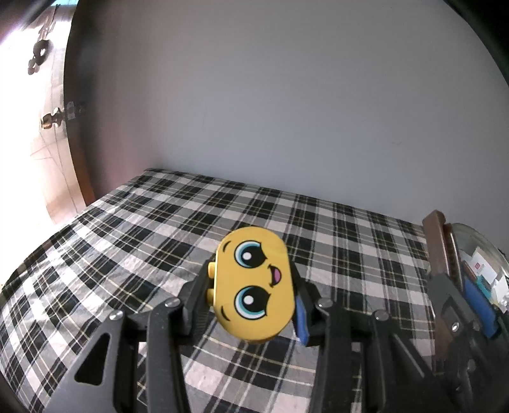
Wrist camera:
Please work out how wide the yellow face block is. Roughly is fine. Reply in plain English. Probably around 38 mm.
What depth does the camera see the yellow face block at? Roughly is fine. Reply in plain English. That's 82 mm.
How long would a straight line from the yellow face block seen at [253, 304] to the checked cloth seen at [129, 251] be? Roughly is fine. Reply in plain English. Approximately 197 mm.
